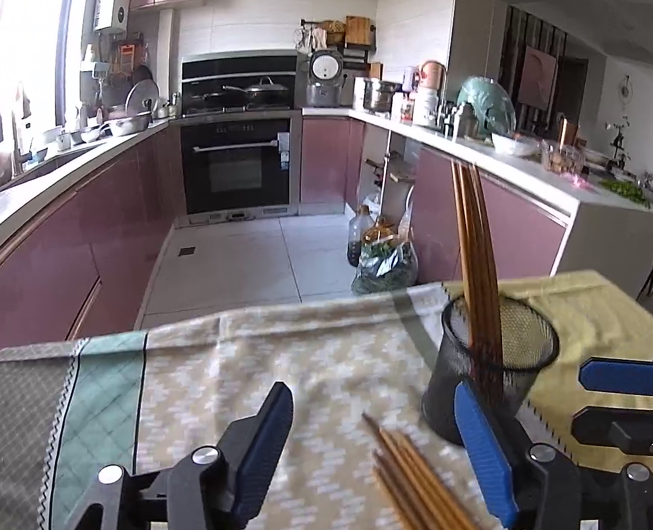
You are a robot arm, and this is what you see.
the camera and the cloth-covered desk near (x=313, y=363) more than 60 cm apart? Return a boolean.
False
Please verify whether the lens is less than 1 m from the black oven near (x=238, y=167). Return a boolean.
False
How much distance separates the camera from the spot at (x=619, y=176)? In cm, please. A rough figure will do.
171 cm
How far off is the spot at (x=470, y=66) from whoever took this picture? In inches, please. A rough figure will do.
63 in
